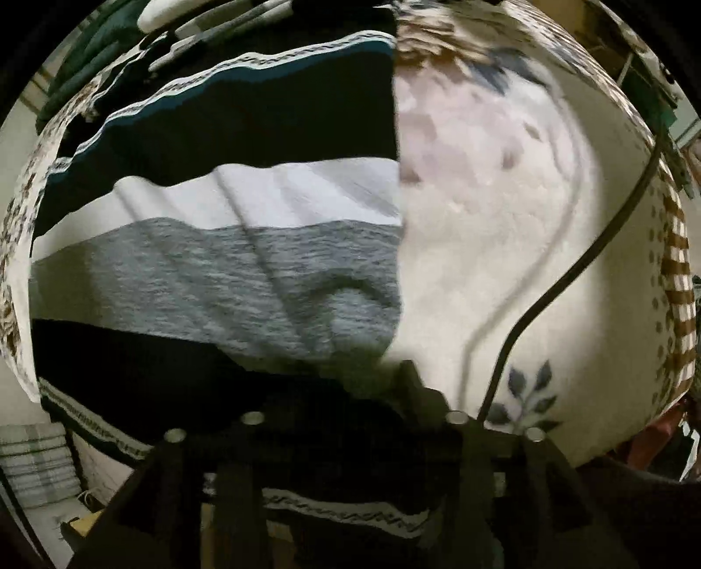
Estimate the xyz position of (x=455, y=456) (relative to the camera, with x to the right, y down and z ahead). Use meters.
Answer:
(0.030, 0.045, 0.061)

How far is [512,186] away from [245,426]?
16.2cm

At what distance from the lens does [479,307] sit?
0.377 ft

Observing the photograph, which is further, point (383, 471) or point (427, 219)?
point (427, 219)

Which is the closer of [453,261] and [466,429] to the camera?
[466,429]

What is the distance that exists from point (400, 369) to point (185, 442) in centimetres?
9.2

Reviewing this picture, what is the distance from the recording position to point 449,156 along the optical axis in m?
0.114

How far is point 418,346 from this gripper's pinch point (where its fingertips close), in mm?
37

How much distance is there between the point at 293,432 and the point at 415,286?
0.260 feet

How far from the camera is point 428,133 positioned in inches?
4.46

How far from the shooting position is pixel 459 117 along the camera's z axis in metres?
0.112

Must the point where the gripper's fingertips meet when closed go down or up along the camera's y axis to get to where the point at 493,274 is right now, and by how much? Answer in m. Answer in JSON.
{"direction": "up", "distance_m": 0.046}

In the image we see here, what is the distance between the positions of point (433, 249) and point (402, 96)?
0.088 m

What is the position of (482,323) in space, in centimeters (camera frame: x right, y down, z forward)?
(6.4, 1.3, 11.5)

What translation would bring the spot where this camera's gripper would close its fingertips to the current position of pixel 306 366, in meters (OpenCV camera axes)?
(-0.019, -0.003, -0.015)

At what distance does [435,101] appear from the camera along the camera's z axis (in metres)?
0.112

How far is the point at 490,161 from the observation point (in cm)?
11.3

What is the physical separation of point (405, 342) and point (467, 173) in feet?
0.294

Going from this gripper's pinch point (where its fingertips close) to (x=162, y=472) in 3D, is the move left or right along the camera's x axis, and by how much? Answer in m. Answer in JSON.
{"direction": "left", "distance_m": 0.051}

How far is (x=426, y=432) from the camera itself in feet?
0.236

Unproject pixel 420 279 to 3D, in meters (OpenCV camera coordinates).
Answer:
(0.033, -0.008, 0.117)

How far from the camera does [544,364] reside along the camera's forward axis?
111mm

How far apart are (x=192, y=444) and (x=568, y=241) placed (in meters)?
0.196

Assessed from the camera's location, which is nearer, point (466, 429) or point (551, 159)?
point (466, 429)

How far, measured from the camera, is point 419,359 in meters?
0.115
